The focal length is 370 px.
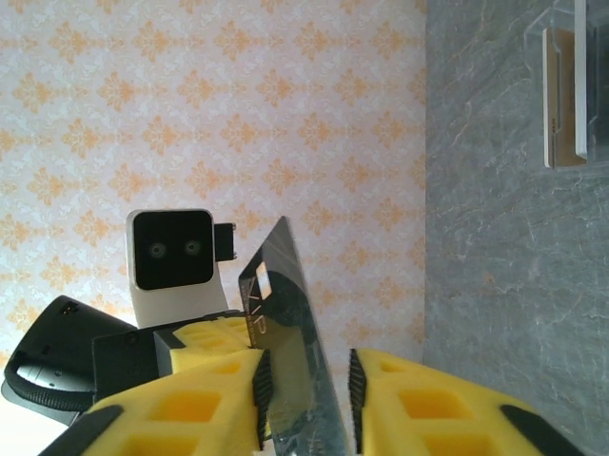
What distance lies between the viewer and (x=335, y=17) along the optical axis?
586mm

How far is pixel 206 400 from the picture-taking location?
6.9 cm

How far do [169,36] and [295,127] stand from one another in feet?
0.773

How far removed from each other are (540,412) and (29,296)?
715 mm

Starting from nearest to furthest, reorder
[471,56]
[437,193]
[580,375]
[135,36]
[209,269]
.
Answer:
[209,269]
[580,375]
[471,56]
[437,193]
[135,36]

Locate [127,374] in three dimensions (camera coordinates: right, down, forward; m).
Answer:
(-0.085, 0.070, 0.172)

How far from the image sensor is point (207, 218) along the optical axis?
20.7 cm

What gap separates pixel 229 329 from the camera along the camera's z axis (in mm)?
171

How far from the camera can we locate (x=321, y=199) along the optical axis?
62.2 cm

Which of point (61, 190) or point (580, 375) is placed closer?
point (580, 375)

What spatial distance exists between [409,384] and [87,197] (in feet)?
2.097

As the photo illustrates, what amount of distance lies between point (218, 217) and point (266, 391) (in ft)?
1.767

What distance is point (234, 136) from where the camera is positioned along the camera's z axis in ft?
1.958

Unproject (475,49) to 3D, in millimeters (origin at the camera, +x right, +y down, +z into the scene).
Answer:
(182, -191, 402)

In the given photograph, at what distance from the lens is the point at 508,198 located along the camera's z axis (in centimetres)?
35.9

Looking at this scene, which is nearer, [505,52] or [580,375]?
[580,375]

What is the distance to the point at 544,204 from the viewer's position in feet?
1.021
